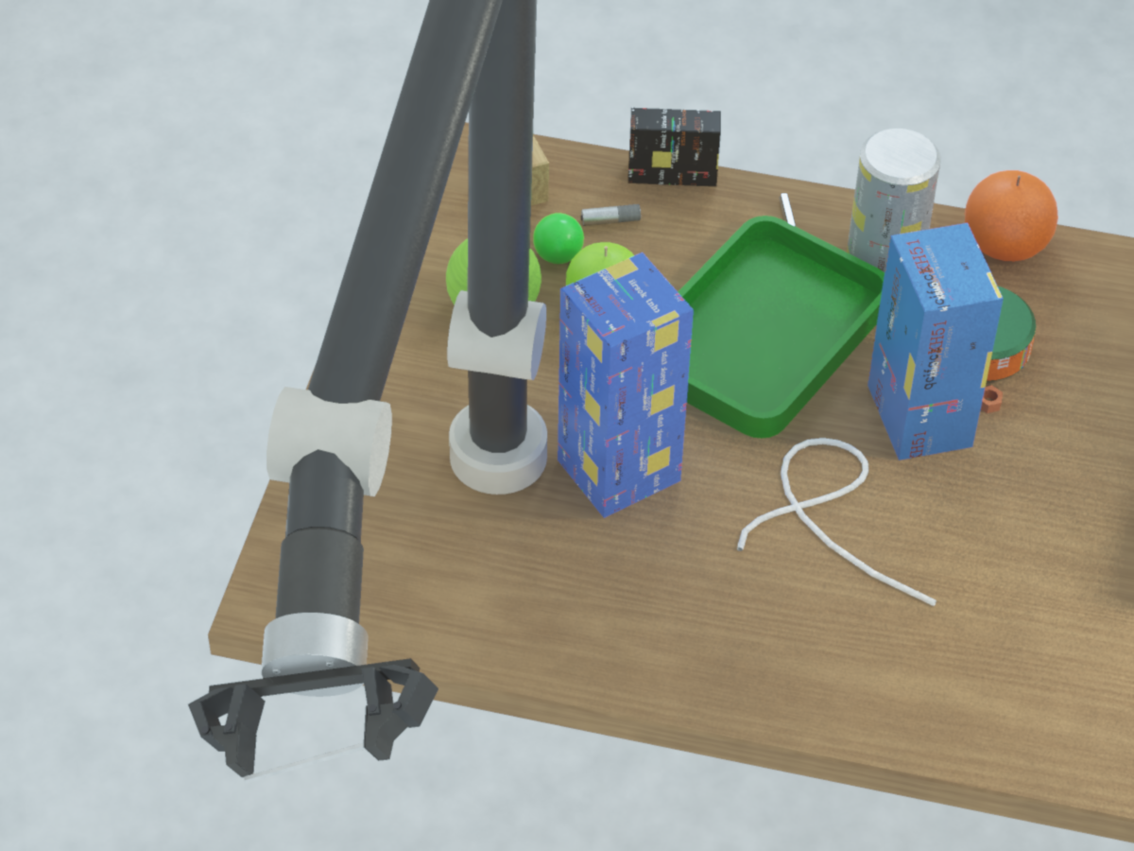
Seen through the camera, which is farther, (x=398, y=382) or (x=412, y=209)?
(x=398, y=382)

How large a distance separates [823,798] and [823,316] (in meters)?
0.74

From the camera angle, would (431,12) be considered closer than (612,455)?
Yes

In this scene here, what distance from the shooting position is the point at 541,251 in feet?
7.21

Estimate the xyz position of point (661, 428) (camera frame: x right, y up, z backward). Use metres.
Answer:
(0.073, -0.003, -1.997)

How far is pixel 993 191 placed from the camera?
2184mm

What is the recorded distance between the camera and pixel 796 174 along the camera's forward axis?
3.34m

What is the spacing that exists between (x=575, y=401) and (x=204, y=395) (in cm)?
117.8

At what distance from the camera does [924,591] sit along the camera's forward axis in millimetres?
1997

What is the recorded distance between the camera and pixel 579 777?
9.018 feet

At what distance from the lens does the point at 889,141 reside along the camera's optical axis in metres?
2.14

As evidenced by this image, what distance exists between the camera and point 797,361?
2144 mm

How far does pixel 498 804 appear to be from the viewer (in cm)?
272.6

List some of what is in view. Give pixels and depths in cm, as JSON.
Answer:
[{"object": "battery", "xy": [610, 215], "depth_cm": 223.8}, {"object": "box", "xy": [934, 340], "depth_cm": 197.6}]

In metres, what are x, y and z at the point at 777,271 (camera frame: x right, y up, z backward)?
(0.178, 0.130, -2.210)

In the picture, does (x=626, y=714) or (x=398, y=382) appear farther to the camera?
(x=398, y=382)

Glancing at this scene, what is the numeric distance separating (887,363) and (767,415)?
103 mm

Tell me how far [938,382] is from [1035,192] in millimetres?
253
